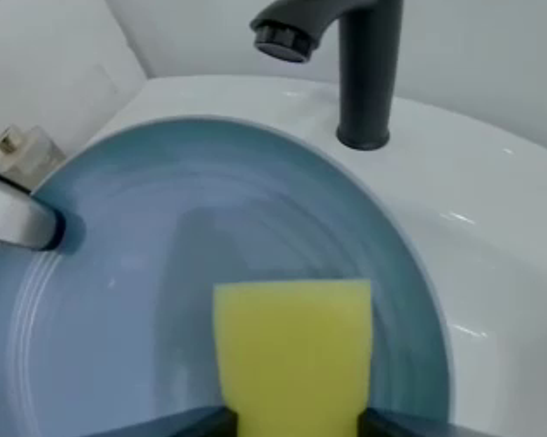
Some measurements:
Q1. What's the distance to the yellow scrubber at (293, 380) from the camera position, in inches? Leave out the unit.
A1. 3.1

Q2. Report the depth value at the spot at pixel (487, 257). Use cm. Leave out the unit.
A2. 15.1

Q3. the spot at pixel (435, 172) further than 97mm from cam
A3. Yes.

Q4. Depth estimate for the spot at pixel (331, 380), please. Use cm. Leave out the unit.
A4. 7.8

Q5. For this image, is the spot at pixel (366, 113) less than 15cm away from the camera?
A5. No.

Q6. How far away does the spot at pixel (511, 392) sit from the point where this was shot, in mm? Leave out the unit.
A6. 107

